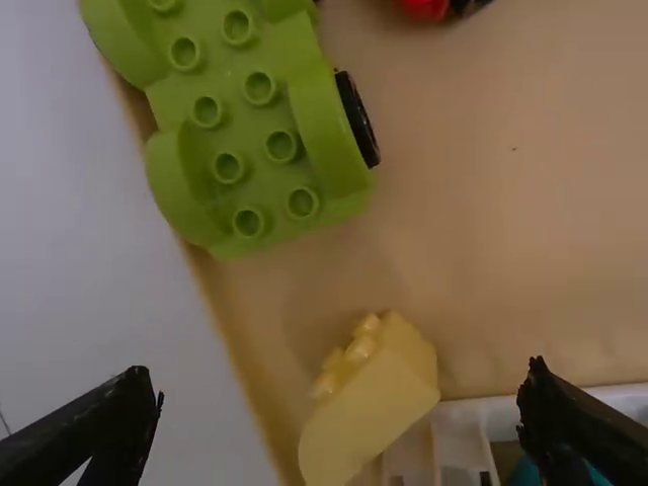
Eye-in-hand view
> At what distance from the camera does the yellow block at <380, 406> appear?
11.5 centimeters.
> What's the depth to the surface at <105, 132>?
14.2 centimeters.
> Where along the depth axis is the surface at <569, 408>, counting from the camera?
7.5 centimeters.
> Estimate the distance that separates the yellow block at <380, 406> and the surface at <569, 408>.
5.3 centimeters.
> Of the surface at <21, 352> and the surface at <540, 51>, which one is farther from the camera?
The surface at <21, 352>.
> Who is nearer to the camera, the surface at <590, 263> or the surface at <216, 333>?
The surface at <590, 263>.
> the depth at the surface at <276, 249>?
13.6 centimeters.
